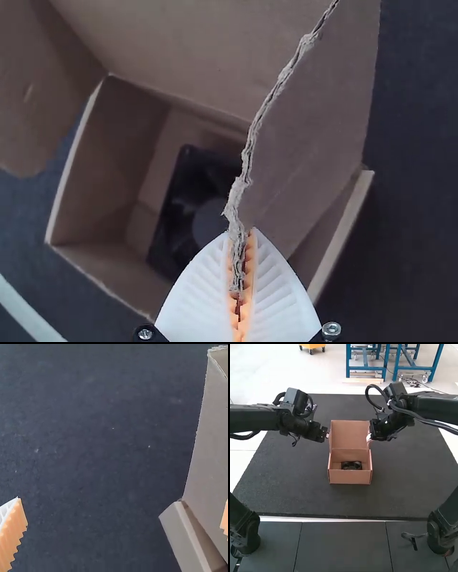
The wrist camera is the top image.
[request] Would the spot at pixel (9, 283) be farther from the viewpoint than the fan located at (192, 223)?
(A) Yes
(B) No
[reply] A
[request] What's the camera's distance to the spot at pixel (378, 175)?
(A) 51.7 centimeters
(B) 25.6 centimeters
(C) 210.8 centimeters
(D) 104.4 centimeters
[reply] B
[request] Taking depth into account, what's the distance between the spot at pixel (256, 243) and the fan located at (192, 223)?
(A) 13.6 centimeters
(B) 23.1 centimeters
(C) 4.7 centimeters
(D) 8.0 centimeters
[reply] A
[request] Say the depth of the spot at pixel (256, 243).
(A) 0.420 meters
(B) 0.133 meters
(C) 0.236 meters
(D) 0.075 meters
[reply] B
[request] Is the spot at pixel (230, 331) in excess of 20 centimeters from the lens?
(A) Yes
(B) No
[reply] B
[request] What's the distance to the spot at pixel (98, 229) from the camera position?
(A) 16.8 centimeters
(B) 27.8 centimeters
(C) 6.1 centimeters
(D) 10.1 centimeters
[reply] B
